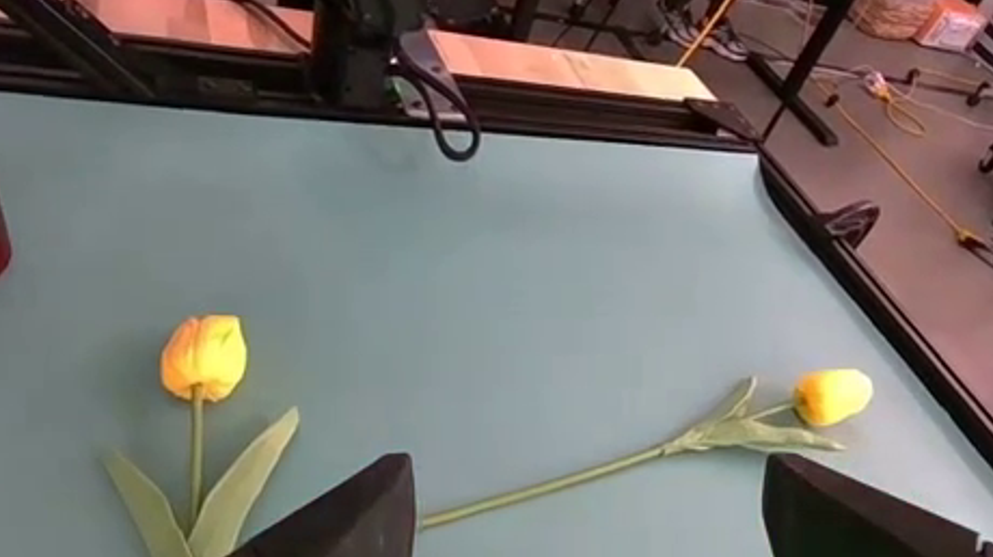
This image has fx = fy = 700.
Q1. Would cropping away the left half of this picture keep the tulip leaf near [227, 506] in view?
A. yes
B. no
A1. B

Q2. If I exchange the positions of the tulip leaf near [227, 506] and the yellow tulip near [832, 391], which way does the yellow tulip near [832, 391] travel in this photo, left or right?
A. right
B. left
A2. B

Q3. Asked which side of the tulip stem near [510, 499] the yellow tulip near [832, 391] is on, which answer would be the truth, left or right?
A. right
B. left
A3. A

Q4. If a photographer sorted just the yellow tulip near [832, 391] and the tulip leaf near [227, 506] into near and far layers, would the yellow tulip near [832, 391] go in the foreground or the background?
A. the foreground
B. the background
A4. B

Q5. A robot reported the yellow tulip near [832, 391] as the more distant object compared with the tulip leaf near [227, 506]. Was that report accurate?
A. yes
B. no
A5. A

